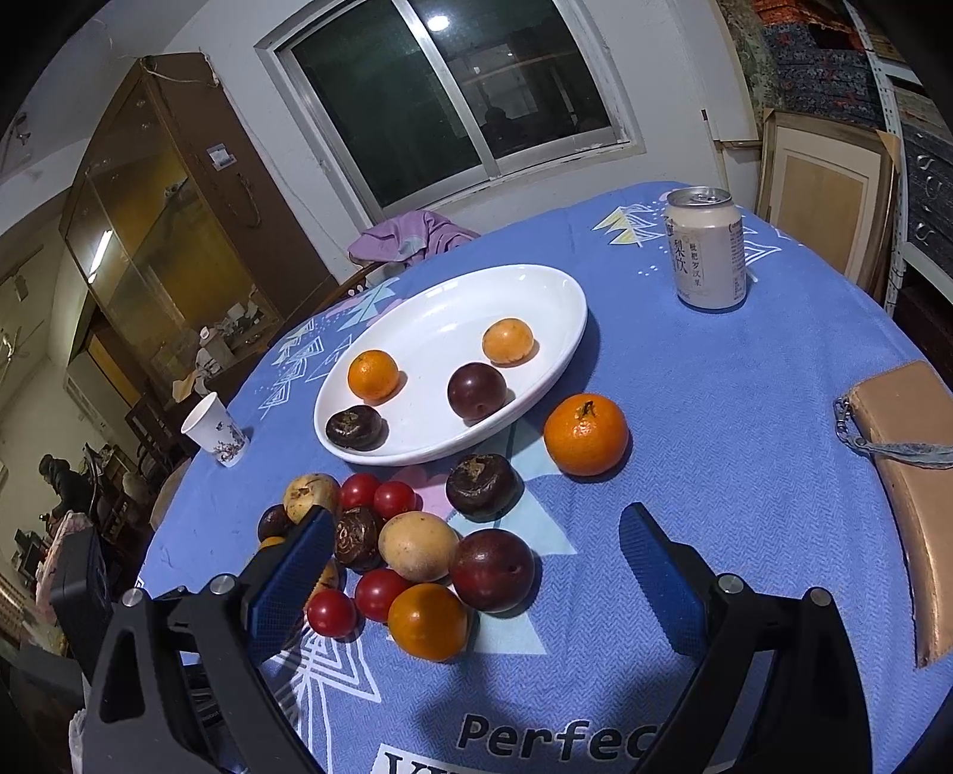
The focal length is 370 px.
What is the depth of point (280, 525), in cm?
23.4
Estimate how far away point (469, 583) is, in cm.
14.6
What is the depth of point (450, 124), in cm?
111.8
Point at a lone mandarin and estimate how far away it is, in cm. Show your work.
Pixel: (587, 435)
Edge pixels: (569, 396), (603, 473)
Span in pixels = √((603 - 569)² + (473 - 396)²) = 84 px
True span ≈ 4.4 cm
Distance from the camera = focal length × true span / span in pixels = 370 × 4.4 / 84 = 19.4 cm
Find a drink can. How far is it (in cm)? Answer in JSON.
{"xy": [706, 256], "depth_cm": 21.2}
